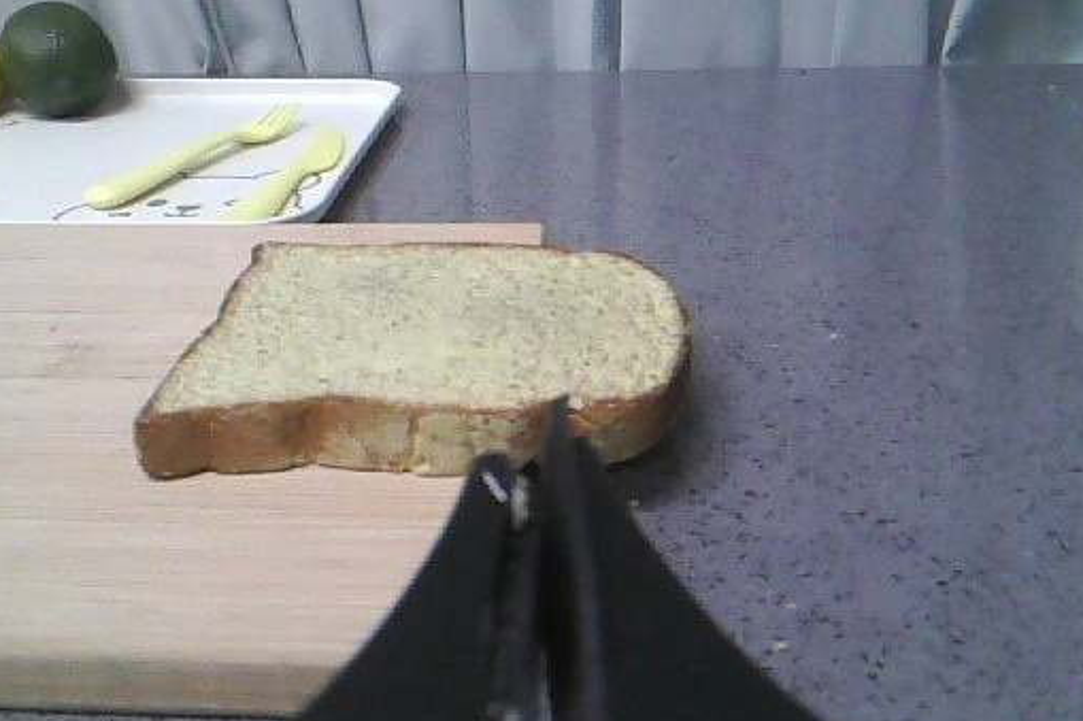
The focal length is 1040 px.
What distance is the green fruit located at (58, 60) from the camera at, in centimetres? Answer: Around 62.6 cm.
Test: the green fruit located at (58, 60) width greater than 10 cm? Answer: nope
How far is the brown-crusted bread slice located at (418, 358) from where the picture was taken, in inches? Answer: I'd estimate 11.3 in.
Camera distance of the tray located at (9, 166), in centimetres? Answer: I'd estimate 56.4 cm.
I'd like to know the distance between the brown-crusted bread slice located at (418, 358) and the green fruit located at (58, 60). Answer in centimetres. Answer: About 44.1 cm.
